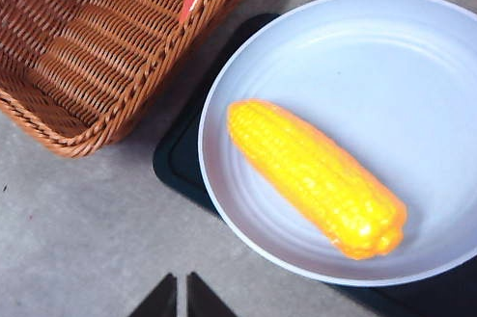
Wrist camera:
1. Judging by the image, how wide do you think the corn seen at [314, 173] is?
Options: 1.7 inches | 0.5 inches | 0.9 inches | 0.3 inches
1.7 inches
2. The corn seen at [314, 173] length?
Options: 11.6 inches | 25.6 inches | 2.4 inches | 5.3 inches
5.3 inches
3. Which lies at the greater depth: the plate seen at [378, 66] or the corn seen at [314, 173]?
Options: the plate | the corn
the plate
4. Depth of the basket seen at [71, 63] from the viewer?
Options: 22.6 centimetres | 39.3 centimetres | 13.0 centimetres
39.3 centimetres
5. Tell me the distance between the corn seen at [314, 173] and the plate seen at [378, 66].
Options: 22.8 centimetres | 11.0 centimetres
11.0 centimetres
